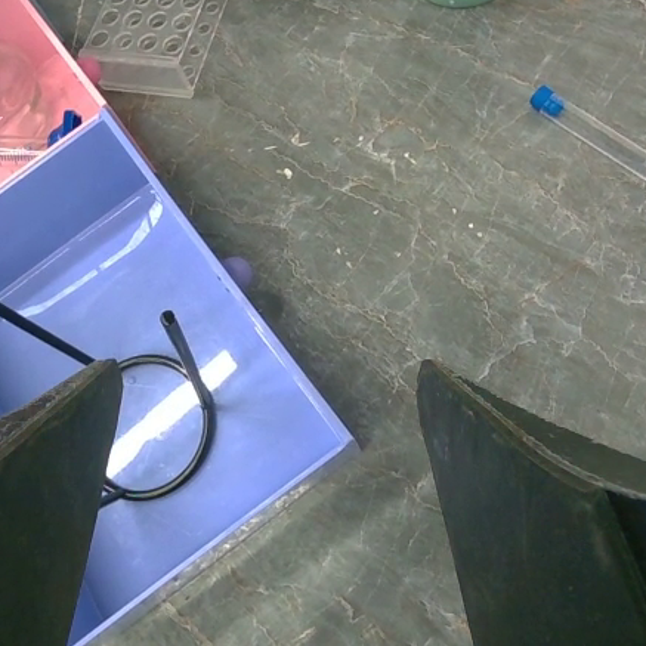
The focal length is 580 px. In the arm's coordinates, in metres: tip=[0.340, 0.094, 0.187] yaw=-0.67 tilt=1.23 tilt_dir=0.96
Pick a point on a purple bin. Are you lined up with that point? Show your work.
Purple bin: at (82, 244)
Spot straight below the gripper: (328, 449)
Error right in the picture: about -0.156 m
Error up in the picture: about 0.136 m
Picture right, in the arm's axes = (cos(yaw), sin(yaw)) = (cos(-0.67), sin(-0.67)) = (0.784, -0.621)
Picture up, in the arm's axes = (-sin(yaw), cos(yaw)) = (0.621, 0.784)
Move = error right * picture right + error up * picture up = -0.156 * (0.784, -0.621) + 0.136 * (0.621, 0.784) = (-0.038, 0.204) m
Target = tip + move = (0.340, 0.094) + (-0.038, 0.204) = (0.302, 0.298) m
Distance to move = sqrt((-0.038)^2 + 0.204^2) = 0.208 m
Lined up (within 0.02 m)? 0.208 >= 0.02, so no
